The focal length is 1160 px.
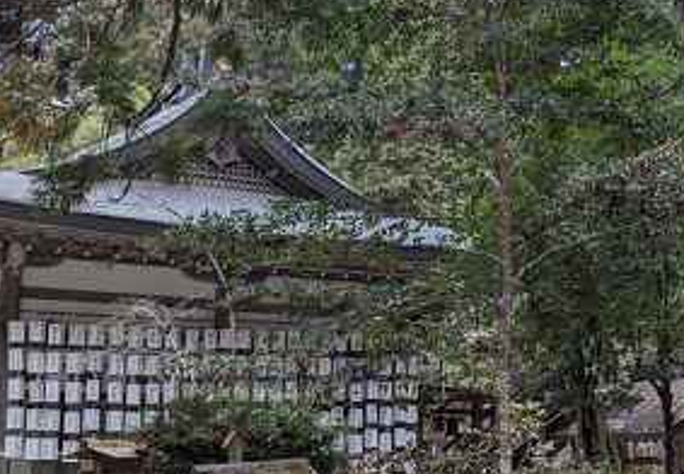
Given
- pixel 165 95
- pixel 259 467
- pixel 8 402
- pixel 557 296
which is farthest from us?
pixel 8 402

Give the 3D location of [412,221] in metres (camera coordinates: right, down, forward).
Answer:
(0.39, -0.09, 6.31)

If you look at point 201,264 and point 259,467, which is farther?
point 201,264

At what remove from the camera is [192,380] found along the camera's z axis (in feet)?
19.9

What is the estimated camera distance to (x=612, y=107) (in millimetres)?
5442

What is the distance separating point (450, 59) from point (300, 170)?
730 centimetres

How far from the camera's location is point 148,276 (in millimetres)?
11497

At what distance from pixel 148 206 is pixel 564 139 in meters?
6.21

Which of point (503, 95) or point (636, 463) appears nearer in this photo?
point (503, 95)

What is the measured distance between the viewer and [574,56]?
5.59m

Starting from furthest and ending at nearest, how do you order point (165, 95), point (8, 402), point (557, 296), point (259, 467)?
point (8, 402), point (165, 95), point (557, 296), point (259, 467)

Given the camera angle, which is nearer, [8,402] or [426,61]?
[426,61]

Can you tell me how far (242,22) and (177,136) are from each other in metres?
1.89

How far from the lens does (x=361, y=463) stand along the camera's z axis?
589cm

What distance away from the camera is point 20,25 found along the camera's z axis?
6.07 metres

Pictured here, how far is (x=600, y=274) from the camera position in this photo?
5865 mm

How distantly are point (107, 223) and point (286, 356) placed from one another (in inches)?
189

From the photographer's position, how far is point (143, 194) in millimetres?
11928

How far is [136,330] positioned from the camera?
34.9 feet

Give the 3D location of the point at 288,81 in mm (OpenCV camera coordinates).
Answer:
(-244, -741, 5591)

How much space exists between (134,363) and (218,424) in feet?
16.1

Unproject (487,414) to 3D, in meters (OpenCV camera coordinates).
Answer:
(1.53, 1.87, 12.06)

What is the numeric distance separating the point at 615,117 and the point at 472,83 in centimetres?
71
